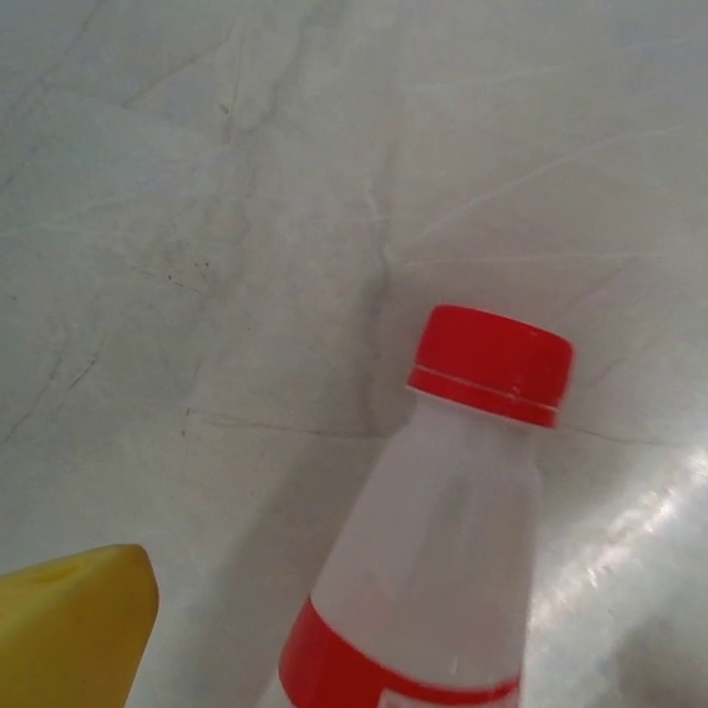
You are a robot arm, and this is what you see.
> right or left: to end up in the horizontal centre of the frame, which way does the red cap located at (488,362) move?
Left
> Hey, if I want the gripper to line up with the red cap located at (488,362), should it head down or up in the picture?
Up
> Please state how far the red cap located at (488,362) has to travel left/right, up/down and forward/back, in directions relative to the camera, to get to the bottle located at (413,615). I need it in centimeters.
Left by 1.3 cm, down by 4.2 cm, back by 0.6 cm
